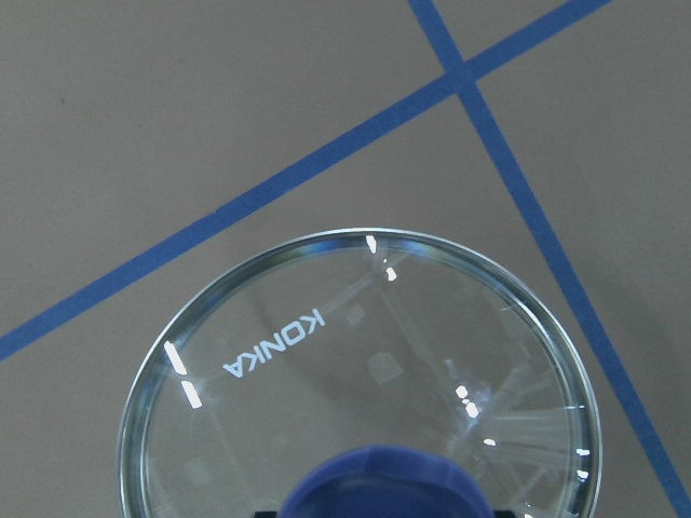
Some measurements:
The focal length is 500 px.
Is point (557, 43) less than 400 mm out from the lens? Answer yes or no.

yes

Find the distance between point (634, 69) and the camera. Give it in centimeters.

Around 24.0 cm.

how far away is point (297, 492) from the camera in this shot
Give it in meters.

Roughly 0.139 m.

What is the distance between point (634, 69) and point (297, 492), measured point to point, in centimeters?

About 24.1 cm, straight-line.

